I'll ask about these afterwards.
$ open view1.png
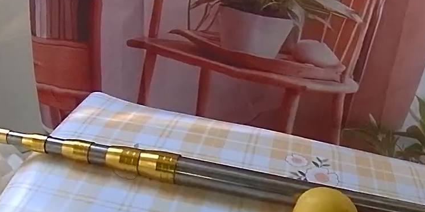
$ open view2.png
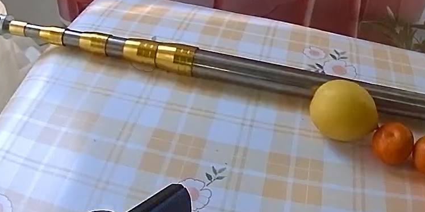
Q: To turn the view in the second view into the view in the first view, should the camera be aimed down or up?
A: up
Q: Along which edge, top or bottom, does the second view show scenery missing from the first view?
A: bottom
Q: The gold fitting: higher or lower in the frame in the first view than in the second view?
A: lower
